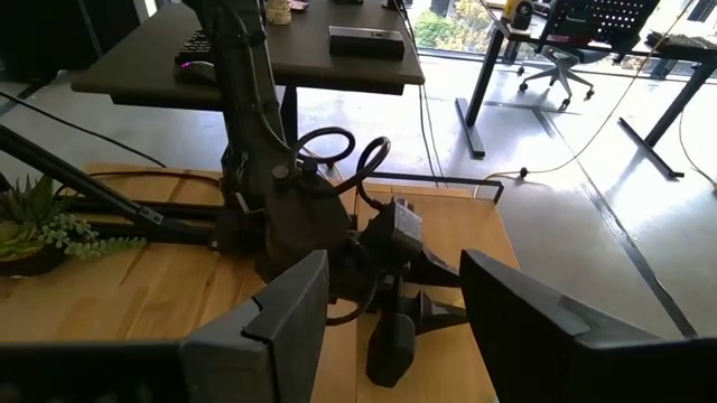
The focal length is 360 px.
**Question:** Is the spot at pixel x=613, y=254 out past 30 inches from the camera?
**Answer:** Yep

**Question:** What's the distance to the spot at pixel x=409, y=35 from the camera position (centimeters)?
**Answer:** 97.5 centimeters

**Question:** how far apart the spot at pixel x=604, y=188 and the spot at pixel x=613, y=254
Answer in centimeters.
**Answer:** 59.2 centimeters

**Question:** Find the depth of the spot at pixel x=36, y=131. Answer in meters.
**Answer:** 2.071 meters

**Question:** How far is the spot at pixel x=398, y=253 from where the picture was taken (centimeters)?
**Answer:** 32.8 centimeters

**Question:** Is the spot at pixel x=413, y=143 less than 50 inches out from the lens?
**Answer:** Nope

